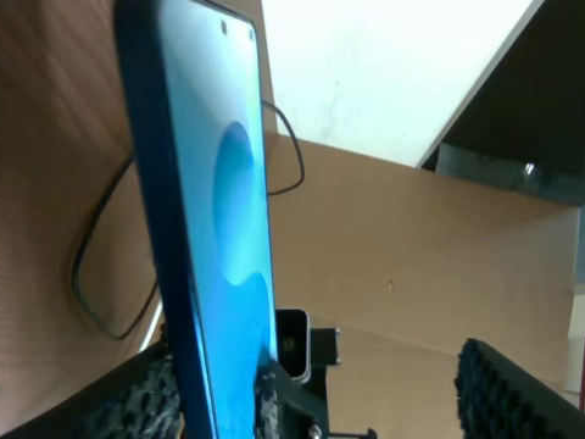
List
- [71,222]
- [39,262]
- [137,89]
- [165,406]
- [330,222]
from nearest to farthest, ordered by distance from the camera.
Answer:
[137,89], [165,406], [39,262], [71,222], [330,222]

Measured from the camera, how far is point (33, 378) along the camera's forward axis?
12.95 inches

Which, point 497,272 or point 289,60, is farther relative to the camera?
point 497,272

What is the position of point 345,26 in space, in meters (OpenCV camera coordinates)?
(0.079, -0.285, 0.578)

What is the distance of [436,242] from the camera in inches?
35.92

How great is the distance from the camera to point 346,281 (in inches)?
35.75

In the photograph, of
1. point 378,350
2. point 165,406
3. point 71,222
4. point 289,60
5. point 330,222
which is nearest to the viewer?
point 165,406

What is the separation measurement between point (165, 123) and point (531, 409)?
0.075 meters

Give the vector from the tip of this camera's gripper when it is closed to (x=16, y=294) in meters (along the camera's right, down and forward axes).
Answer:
(-0.194, 0.017, 0.189)

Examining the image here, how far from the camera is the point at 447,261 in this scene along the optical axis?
35.39 inches

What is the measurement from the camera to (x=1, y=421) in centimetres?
30.8

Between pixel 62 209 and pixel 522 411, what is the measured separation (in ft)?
1.050

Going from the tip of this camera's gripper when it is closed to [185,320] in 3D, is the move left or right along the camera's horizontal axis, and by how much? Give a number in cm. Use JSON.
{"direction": "left", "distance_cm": 2.8}

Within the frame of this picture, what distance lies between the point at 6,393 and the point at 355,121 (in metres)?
0.723

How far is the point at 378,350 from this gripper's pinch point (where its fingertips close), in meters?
0.833

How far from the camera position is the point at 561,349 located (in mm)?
829

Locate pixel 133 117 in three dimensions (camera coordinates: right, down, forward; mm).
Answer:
(-25, -16, 64)

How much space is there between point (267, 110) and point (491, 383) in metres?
0.800

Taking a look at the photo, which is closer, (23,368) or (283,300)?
(23,368)

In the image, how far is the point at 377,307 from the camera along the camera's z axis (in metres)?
0.888

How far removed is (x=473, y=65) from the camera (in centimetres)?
58.0

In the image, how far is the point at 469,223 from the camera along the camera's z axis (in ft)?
3.009

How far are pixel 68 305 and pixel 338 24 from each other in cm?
49.9

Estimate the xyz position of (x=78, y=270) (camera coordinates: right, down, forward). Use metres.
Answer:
(-0.176, 0.042, 0.341)

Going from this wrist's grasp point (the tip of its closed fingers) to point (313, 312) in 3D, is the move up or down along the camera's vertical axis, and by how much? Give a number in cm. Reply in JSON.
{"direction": "down", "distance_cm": 17.7}

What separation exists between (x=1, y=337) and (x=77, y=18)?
8.52 inches

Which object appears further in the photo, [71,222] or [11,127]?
[71,222]
